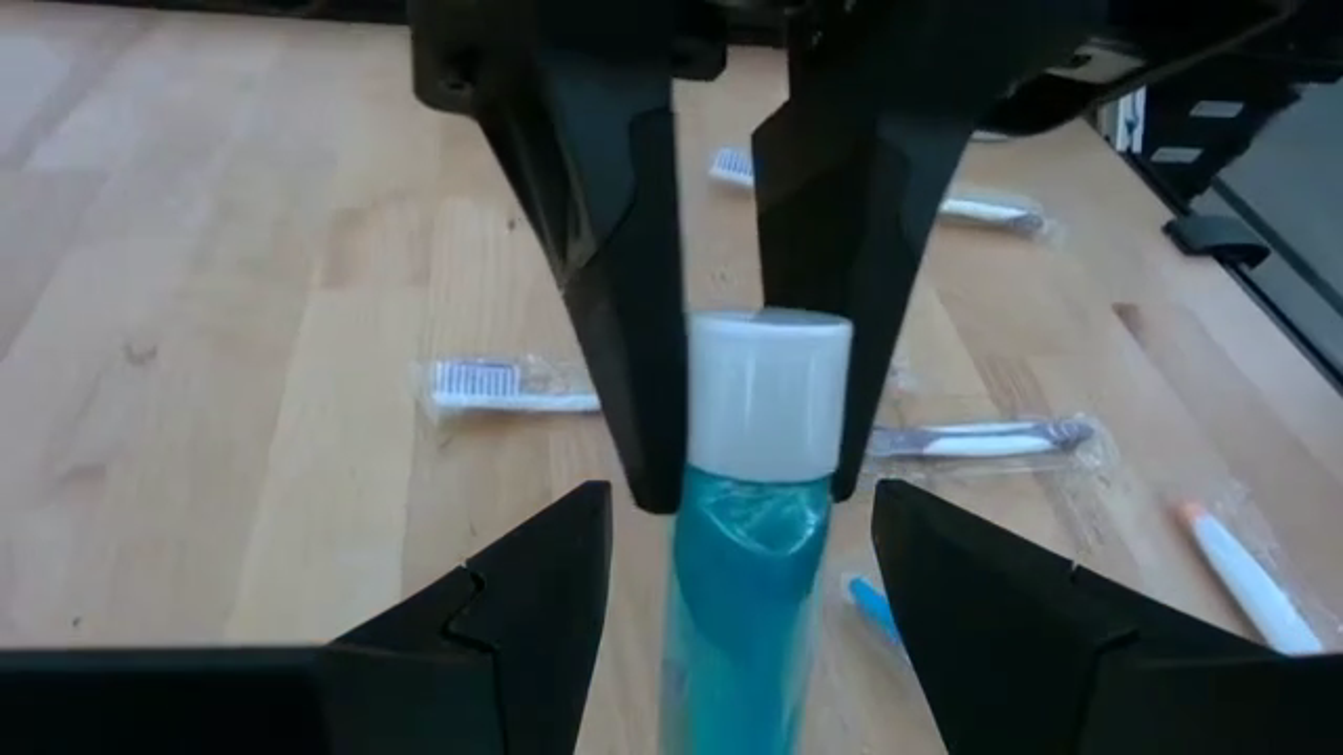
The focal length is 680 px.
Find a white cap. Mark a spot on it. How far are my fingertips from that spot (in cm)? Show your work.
Where the fingertips would meet: pixel (740, 502), depth ≈ 11.0 cm
White cap: pixel (771, 353), depth ≈ 8.3 cm
Forward = object depth − fingertip depth = 8.3 − 11.0 = -2.7 cm
Right of the fingertips ≈ 0.1 cm
Down from the fingertips ≈ -2.3 cm
Total distance = √(forward² + right² + down²) = √((-2.7)² + 0.1² + (-2.3)²) = 3.5 cm
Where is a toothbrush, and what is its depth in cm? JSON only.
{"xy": [995, 212], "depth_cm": 36.2}
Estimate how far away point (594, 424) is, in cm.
25.4
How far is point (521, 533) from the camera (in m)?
0.084
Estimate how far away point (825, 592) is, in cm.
22.5
